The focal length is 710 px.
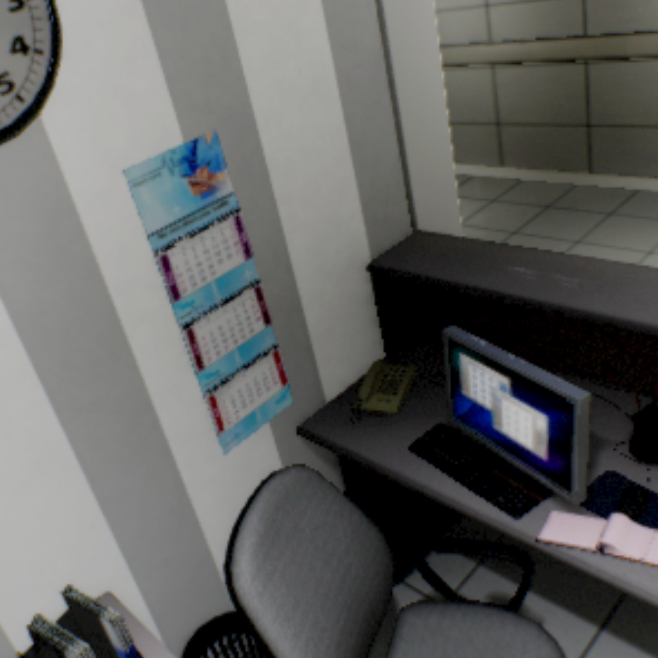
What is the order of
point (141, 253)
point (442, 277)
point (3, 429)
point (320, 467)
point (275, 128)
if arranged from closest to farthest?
point (3, 429) < point (141, 253) < point (275, 128) < point (442, 277) < point (320, 467)

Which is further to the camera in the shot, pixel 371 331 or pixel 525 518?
pixel 371 331

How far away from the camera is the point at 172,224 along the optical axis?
2105mm

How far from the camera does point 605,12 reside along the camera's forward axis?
5.19 meters

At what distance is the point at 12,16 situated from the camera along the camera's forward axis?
160 centimetres

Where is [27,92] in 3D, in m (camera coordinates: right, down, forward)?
(-0.73, -0.57, 1.67)

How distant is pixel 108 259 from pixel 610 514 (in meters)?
1.55

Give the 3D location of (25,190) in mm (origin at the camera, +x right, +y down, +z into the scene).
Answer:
(-779, -357, 1777)

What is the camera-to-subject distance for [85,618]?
1.84 meters

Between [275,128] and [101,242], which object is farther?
[275,128]

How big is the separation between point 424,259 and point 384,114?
0.57 m

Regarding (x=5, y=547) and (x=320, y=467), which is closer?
(x=5, y=547)

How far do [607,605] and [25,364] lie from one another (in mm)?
2183

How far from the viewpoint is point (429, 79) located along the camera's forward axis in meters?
2.76

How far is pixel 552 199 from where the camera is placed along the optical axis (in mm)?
5852

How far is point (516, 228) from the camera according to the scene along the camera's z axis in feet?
18.1

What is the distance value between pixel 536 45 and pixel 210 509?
469cm

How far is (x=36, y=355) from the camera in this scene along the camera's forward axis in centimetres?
190

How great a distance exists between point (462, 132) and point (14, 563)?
5.59 meters

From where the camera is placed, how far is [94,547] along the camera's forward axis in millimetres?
2181

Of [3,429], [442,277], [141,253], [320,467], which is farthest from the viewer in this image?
[320,467]

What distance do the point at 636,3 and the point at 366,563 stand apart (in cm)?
471

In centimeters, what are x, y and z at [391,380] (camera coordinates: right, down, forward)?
(22, 18, 268)
